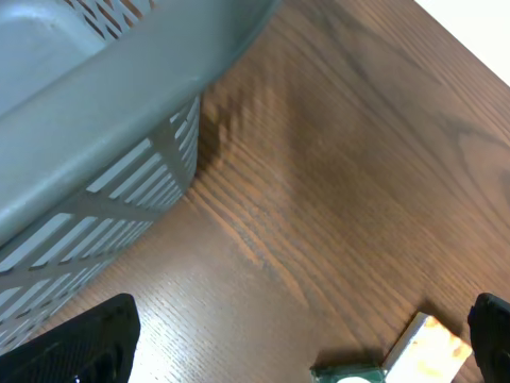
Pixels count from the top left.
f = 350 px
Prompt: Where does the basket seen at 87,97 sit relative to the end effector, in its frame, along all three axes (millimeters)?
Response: left by 49, up by 57 and forward by 10

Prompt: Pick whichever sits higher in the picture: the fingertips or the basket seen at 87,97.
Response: the basket seen at 87,97

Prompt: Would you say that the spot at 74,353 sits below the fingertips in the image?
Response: yes

